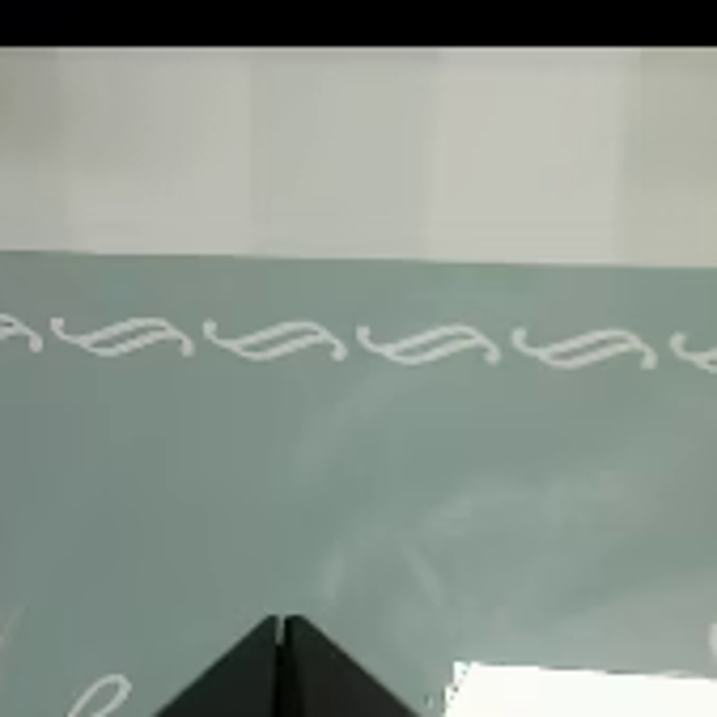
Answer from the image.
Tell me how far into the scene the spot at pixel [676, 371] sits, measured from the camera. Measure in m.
About 0.245 metres
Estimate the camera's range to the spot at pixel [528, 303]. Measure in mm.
About 239 millimetres
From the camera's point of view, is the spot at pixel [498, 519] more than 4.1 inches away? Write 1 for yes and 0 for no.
1
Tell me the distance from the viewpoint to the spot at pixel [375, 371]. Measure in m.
About 0.242 metres
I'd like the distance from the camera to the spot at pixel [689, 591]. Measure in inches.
About 10.3 inches
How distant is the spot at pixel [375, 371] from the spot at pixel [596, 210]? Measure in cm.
About 6.3 centimetres
